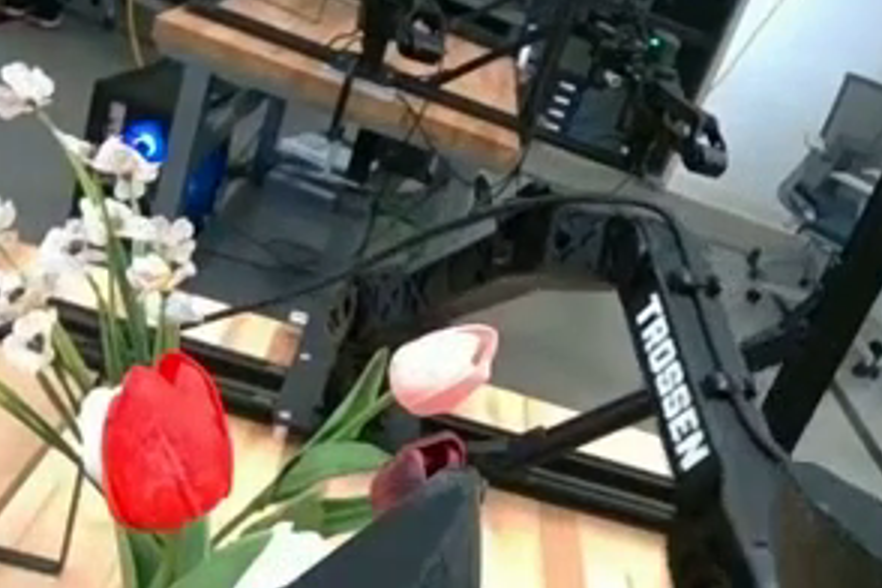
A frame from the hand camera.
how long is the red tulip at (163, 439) 1.9 inches
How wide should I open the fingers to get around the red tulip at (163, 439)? 1.2 inches
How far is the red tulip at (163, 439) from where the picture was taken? 9.9 inches
